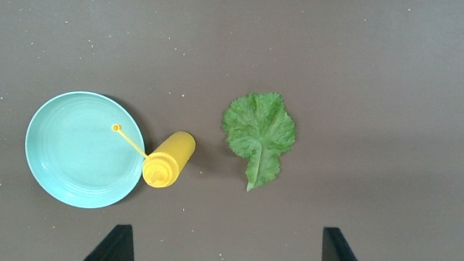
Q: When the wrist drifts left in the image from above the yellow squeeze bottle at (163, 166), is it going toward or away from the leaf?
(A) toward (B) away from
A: (B)
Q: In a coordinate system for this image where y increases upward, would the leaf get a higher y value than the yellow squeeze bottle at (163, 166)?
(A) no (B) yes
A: (B)
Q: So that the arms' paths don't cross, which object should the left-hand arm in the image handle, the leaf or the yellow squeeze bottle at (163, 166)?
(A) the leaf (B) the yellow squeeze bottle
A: (B)
